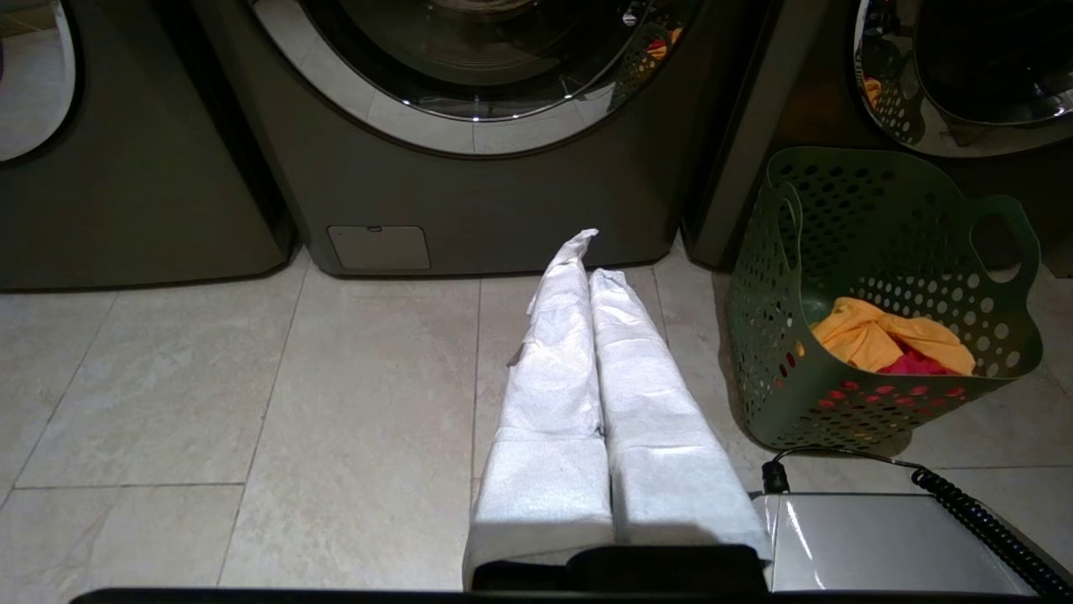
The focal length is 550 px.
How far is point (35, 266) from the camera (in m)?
0.887
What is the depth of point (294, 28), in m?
0.606
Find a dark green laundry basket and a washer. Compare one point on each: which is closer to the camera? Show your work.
Dark green laundry basket: pixel (862, 221), depth ≈ 86.6 cm
Washer: pixel (479, 127), depth ≈ 72.1 cm
Compare the depths: 72.1 < 86.6
Closer: washer
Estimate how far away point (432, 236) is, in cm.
88.6
